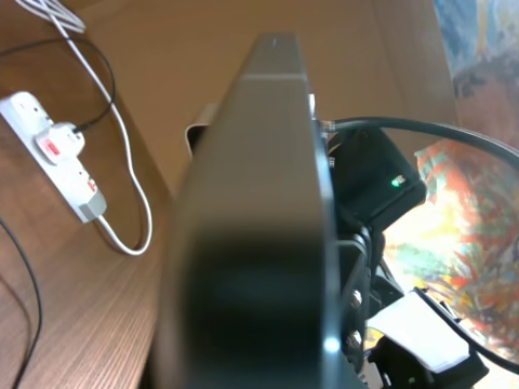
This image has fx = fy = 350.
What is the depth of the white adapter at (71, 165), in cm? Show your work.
True span ≈ 20.4 cm
Edges: (16, 93), (105, 210)
Span in pixels = √((105 - 16)² + (210 - 93)²) = 147 px
Distance = focal length × true span / span in pixels = 350 × 20.4 / 147 = 48.6 cm
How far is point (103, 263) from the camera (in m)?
0.55
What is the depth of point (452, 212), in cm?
253.8
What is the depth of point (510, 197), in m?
2.49
